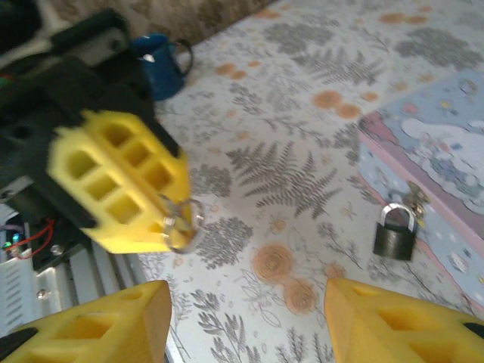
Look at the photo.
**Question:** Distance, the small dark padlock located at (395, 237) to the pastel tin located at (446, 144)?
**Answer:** 85mm

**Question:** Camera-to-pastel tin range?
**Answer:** 232mm

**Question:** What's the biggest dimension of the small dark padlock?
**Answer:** 47mm

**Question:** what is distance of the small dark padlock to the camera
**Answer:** 246mm

